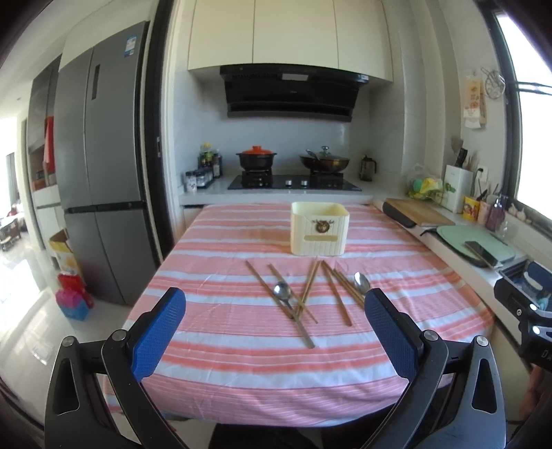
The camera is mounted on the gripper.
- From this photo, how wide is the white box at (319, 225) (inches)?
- 6.3 in
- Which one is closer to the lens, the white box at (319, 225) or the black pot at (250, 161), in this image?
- the white box
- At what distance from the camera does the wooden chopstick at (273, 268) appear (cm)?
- 55.0 cm
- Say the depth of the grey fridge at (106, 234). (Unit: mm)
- 1022 mm
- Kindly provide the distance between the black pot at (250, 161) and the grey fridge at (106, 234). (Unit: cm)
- 101.4 cm
